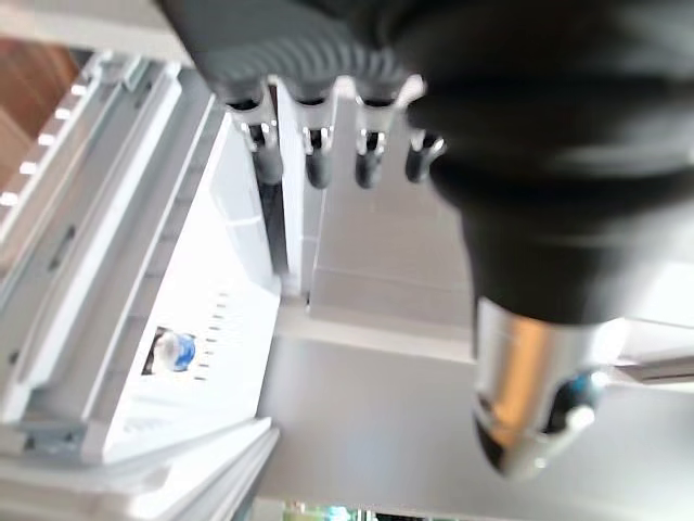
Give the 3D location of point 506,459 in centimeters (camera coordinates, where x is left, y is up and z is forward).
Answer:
(-4.0, -4.7, 8.8)

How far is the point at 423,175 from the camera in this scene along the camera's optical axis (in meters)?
0.165

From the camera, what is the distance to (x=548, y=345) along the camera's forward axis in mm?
67

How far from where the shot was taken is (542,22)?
0.041 meters

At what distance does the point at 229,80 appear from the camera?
0.083m

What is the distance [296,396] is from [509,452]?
26.97 inches

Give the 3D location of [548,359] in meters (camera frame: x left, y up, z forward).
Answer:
(-0.039, -0.016, 0.068)

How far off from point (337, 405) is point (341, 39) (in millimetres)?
719

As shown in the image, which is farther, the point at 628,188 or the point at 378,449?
the point at 378,449

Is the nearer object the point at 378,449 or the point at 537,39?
the point at 537,39

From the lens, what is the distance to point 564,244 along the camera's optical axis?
0.055 m

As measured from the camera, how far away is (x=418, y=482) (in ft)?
2.227

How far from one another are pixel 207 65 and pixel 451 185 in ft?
0.202

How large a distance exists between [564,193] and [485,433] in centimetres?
6.5

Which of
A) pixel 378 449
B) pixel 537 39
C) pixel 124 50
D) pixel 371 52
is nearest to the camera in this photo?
pixel 537 39

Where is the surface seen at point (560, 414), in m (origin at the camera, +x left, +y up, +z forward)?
(-0.045, -0.029, 0.074)

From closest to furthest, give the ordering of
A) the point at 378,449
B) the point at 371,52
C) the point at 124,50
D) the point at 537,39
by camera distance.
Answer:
the point at 537,39 → the point at 371,52 → the point at 124,50 → the point at 378,449

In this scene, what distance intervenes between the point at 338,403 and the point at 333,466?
0.122 m

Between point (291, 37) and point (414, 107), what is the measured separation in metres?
0.028

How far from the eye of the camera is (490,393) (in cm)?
8.1

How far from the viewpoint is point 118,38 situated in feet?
0.425

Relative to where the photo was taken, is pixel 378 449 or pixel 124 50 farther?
pixel 378 449

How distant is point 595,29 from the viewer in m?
0.039
